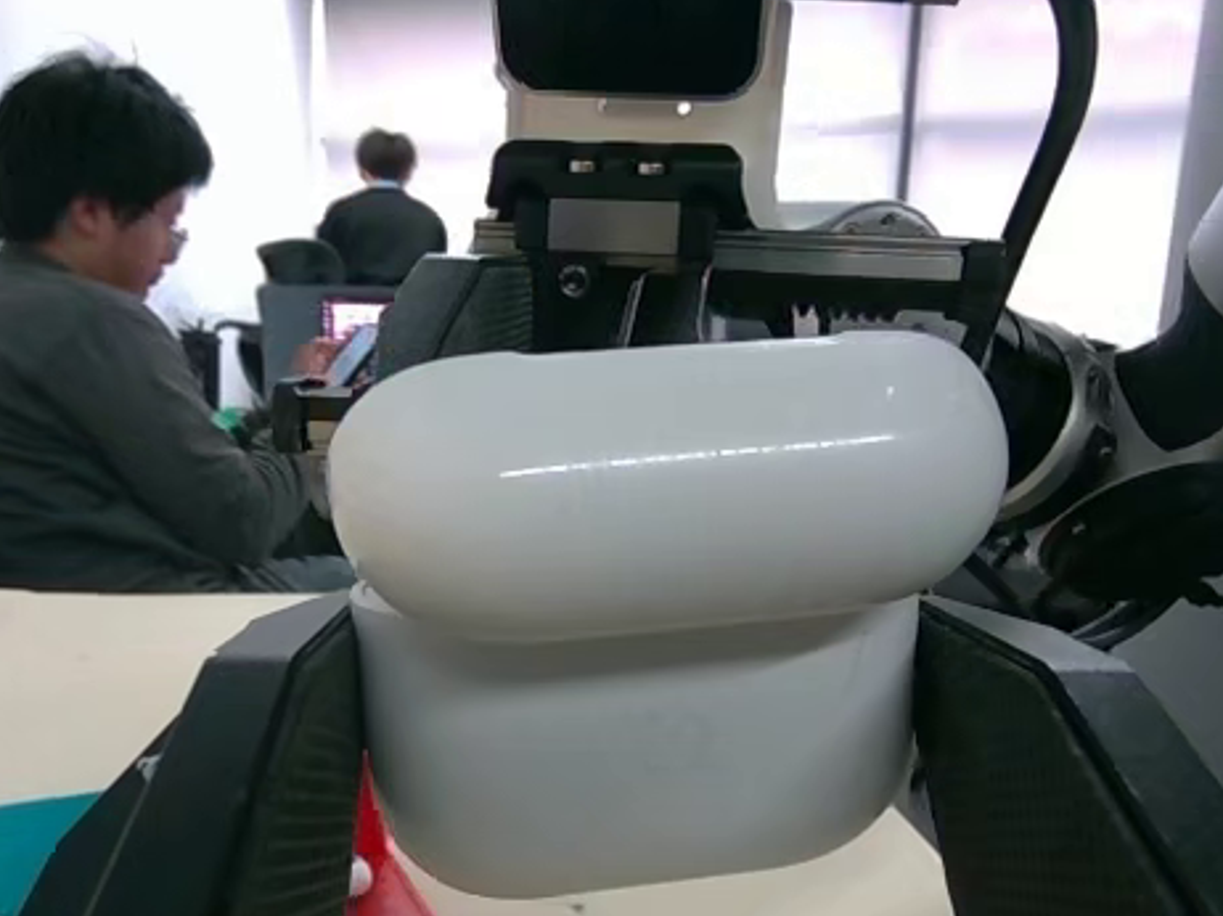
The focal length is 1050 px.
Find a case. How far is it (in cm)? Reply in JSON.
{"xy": [641, 610], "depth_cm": 8.1}
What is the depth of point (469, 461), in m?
0.078
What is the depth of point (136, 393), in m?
0.955
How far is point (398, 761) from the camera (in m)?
0.092
